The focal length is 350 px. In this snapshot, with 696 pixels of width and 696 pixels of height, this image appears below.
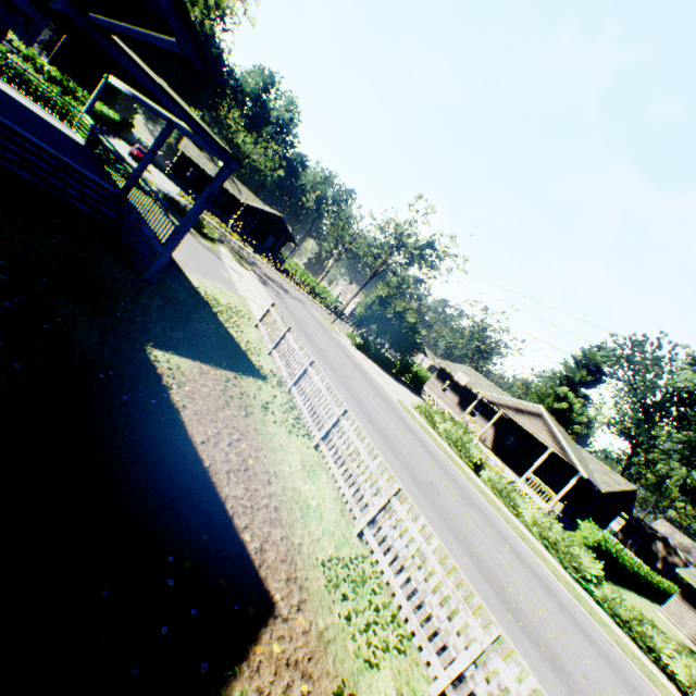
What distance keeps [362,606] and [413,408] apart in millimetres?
22833

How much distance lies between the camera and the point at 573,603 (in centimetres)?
1338

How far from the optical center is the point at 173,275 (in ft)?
41.6

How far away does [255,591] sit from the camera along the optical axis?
420 cm

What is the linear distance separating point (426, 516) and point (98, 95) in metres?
25.1

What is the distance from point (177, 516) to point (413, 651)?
13.2 feet

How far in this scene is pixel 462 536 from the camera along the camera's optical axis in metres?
10.9

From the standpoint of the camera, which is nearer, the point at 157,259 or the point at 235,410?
the point at 235,410

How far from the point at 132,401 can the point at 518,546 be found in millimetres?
15892

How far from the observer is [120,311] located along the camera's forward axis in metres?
7.66

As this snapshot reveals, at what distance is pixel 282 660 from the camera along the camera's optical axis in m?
3.72

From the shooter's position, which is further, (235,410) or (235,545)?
(235,410)

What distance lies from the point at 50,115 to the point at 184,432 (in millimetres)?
21156

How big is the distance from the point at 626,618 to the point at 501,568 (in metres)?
8.88

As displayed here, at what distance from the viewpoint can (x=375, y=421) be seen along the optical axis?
15.6 meters

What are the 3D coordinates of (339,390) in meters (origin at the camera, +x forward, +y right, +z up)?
(15.70, -0.37, -1.94)

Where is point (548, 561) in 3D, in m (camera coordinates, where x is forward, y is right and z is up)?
(15.67, 9.04, -9.62)

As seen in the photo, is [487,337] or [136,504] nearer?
[136,504]

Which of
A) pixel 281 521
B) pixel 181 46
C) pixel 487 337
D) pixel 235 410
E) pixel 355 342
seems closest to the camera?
pixel 181 46

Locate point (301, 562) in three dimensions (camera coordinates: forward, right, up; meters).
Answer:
(5.12, -0.68, -3.16)

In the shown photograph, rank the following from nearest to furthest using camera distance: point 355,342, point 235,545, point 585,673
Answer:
point 235,545
point 585,673
point 355,342

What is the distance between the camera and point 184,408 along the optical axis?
6.30 meters

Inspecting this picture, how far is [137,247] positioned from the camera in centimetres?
1251
